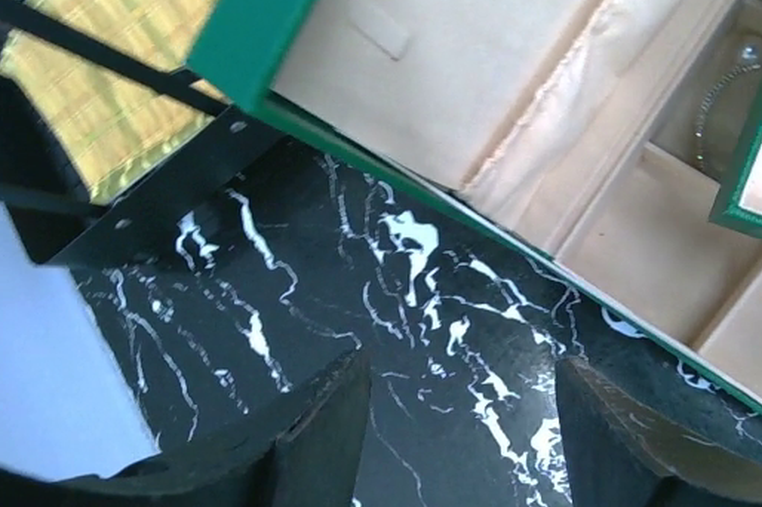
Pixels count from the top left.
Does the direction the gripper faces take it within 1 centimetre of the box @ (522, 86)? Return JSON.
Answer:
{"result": false}
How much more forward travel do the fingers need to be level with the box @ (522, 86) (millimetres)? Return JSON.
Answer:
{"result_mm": 115}
